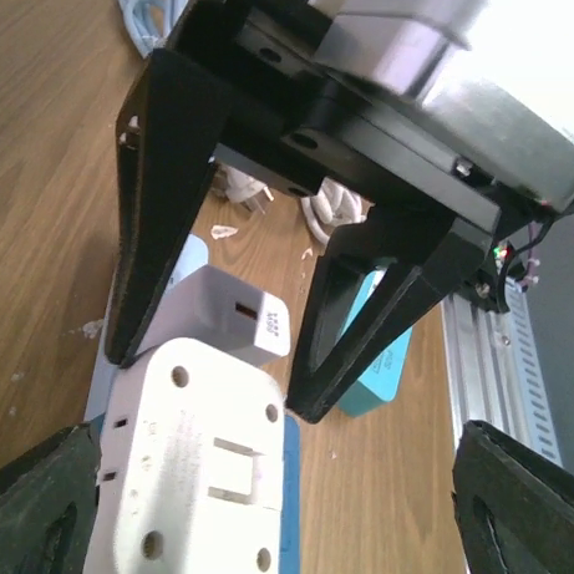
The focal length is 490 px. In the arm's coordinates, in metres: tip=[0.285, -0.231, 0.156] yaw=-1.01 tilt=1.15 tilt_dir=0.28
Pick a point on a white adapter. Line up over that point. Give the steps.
White adapter: at (191, 475)
Spot straight below the gripper: (190, 496)
Offset right in the picture ≈ -0.001 m
Offset up in the picture ≈ 0.006 m
Picture right, in the arm's axes = (cos(yaw), sin(yaw)) = (cos(-1.01), sin(-1.01)) = (0.532, -0.847)
Picture up, in the arm's axes = (-sin(yaw), cos(yaw)) = (0.847, 0.532)
Move = offset right · picture right + offset up · picture up = -0.001 · (0.532, -0.847) + 0.006 · (0.847, 0.532) = (0.005, 0.004) m
Goal = tip + move = (0.285, -0.231) + (0.005, 0.004) = (0.290, -0.227) m
Length of the move = √(0.005² + 0.004²) = 0.006 m
Already lined up (within 0.02 m)? 0.006 < 0.02, so yes
